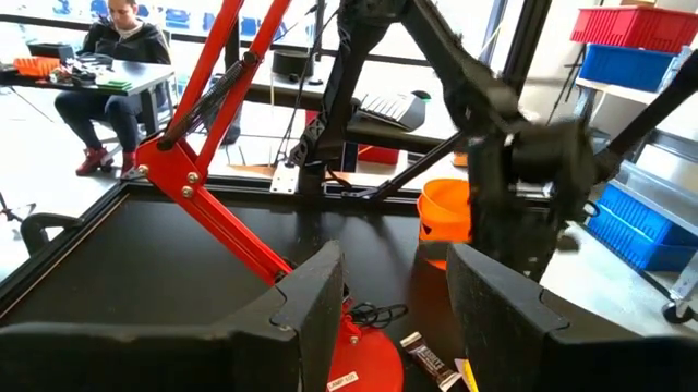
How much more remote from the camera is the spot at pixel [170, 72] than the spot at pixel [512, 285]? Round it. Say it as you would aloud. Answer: Two hundred four centimetres.
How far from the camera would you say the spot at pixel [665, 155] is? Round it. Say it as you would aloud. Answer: Two hundred thirty-six centimetres.
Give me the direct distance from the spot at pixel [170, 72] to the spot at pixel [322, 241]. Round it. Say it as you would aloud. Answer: Two hundred centimetres.
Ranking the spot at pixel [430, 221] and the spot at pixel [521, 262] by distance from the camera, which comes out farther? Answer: The spot at pixel [430, 221].
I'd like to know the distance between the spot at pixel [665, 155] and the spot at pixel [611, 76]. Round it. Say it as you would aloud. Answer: Seventy-seven centimetres.
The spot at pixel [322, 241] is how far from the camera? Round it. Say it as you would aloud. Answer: Sixty-three centimetres.
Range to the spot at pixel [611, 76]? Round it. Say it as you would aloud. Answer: Two hundred nine centimetres.
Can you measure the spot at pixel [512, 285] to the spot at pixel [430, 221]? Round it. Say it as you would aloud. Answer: Fifty centimetres.
